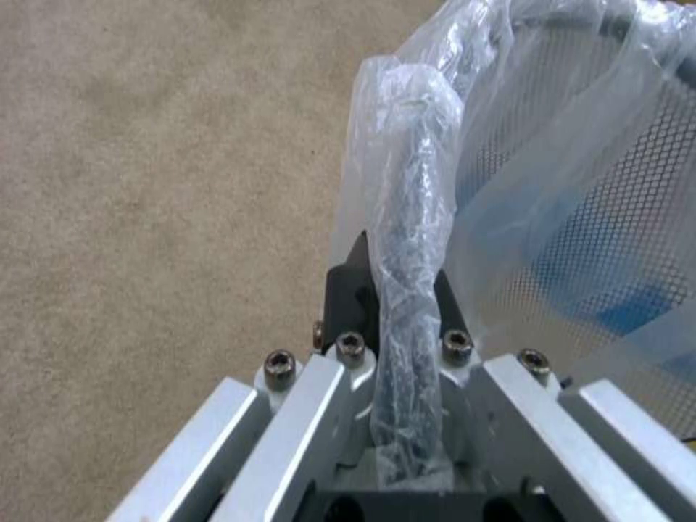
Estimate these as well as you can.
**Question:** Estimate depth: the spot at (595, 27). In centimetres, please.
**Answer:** 15.1

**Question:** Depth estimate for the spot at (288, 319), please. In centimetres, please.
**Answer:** 44.3

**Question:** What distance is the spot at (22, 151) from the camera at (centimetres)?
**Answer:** 44.4

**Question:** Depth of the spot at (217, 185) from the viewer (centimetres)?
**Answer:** 49.5

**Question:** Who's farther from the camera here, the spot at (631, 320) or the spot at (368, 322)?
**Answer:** spot at (631, 320)

